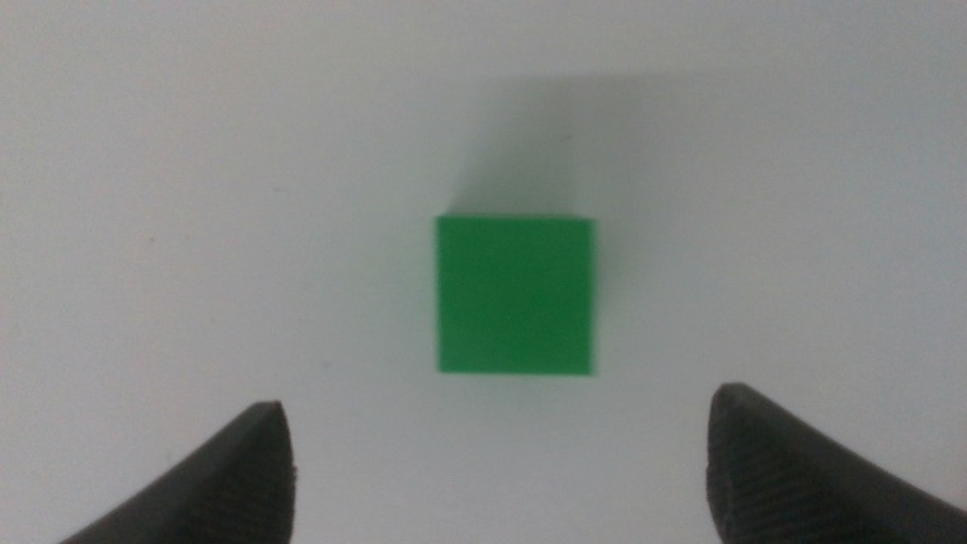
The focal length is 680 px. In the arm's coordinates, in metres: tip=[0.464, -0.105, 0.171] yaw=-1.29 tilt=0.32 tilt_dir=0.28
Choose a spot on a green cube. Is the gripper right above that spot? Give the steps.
Green cube: pixel (515, 259)
Where the gripper would land: (502, 350)
Error right in the image ≈ 0.005 m
Error up in the image ≈ 0.028 m
Image right, in the arm's axes = (cos(yaw), sin(yaw)) = (cos(-1.29), sin(-1.29)) = (0.277, -0.961)
Image up, in the arm's axes = (-sin(yaw), cos(yaw)) = (0.961, 0.277)
Move = error right * image right + error up * image up = 0.005 * (0.277, -0.961) + 0.028 * (0.961, 0.277) = (0.028, 0.003) m
Goal = tip + move = (0.464, -0.105) + (0.028, 0.003) = (0.492, -0.102) m
Distance to move = sqrt(0.028^2 + 0.003^2) = 0.028 m
Lined up (within 0.02 m)? 0.028 >= 0.02, so no
